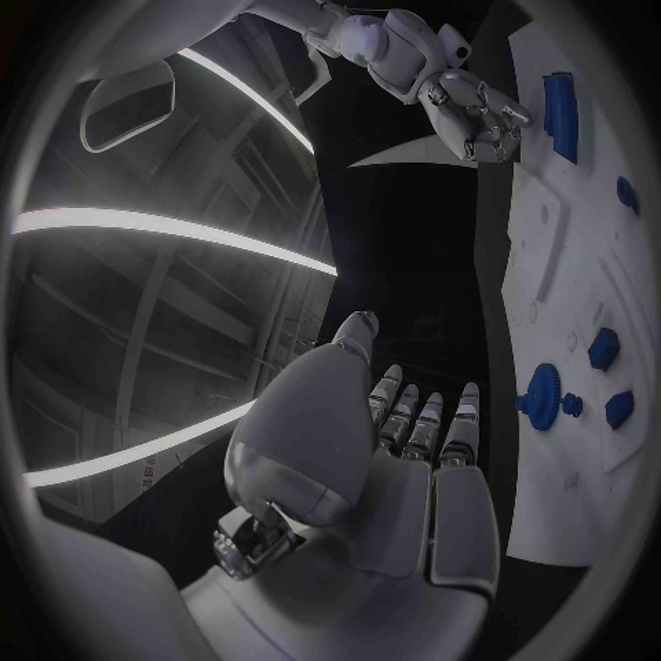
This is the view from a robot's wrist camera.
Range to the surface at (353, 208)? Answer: 1.29 meters
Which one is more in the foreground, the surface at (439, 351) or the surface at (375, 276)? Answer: the surface at (439, 351)
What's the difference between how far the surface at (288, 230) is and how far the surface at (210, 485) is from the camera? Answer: 1.68 meters
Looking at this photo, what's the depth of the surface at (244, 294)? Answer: 2.13 meters
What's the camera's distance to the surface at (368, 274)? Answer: 1.60 meters
